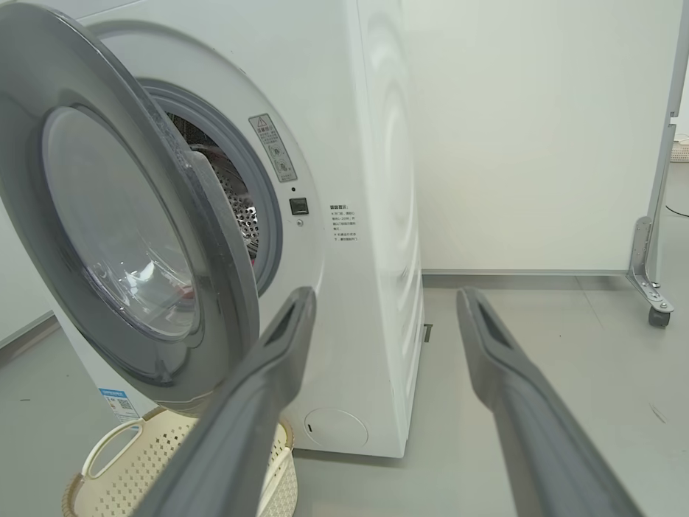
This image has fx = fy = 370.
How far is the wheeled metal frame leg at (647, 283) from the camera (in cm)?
90.2
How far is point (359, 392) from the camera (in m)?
0.54
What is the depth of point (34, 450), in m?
0.73
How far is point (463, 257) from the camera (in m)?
1.06
